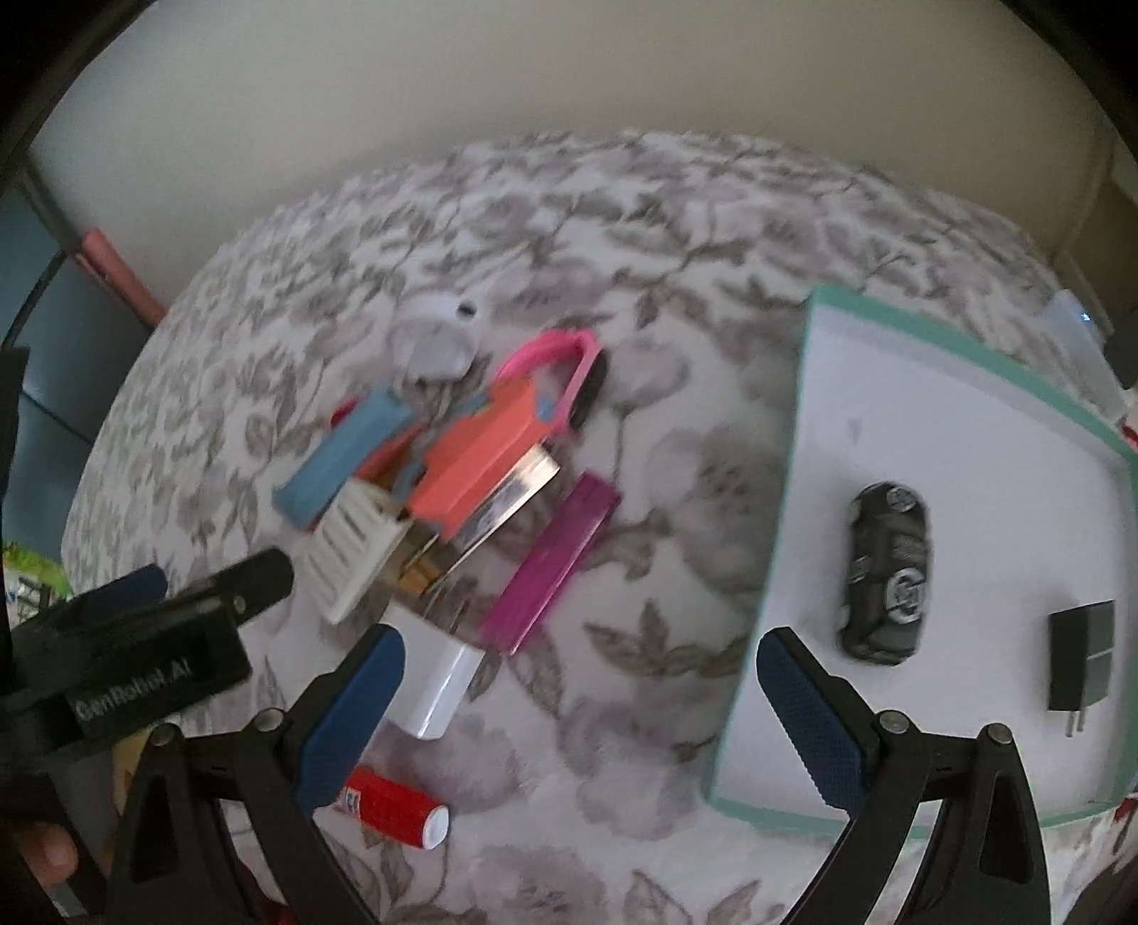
**Looking at this photo, which side of the blue block at (342, 456) holds the black toy car, left or right?**
right

**If the blue block at (342, 456) tows the magenta bar behind it, which way is the pair heading in the image, left or right?**
left

**Which way would you flick the black toy car, left or right from the camera's view, to widen its gap to the white charger?**
right

**Should a rope on the red tube be pulled leftwards to centre it in the frame?**
no

